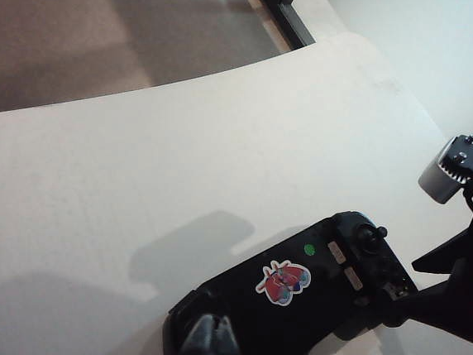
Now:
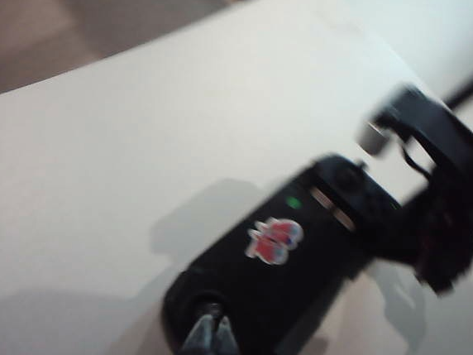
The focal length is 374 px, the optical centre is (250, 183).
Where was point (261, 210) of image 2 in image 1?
[275, 248]
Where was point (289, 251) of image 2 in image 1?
[294, 295]
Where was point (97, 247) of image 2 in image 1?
[121, 250]
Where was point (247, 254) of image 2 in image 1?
[256, 289]
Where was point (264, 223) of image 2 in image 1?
[277, 262]
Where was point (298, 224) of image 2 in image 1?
[308, 271]
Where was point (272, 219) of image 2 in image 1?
[285, 260]
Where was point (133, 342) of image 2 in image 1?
[133, 347]
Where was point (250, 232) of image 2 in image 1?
[264, 269]
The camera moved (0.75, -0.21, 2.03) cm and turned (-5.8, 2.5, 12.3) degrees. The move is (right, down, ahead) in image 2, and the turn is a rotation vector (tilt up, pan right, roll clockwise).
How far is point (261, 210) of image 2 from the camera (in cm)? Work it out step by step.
Same point in image 1: (275, 248)
Lens distortion: small
With the camera's turn undone = (275, 248) rotated by (5.8, -2.5, -12.3) degrees = (268, 205)
Parallax in x = 268 − 261 = 7 px, too small to triangulate
Depth by eye ≈ 30.1 cm
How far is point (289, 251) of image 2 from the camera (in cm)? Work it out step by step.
Same point in image 1: (294, 295)
Lens distortion: small
With the camera's turn undone = (294, 295) rotated by (5.8, -2.5, -12.3) degrees = (295, 245)
Parallax in x = 295 − 289 = 6 px, too small to triangulate
Depth by eye ≈ 29.0 cm
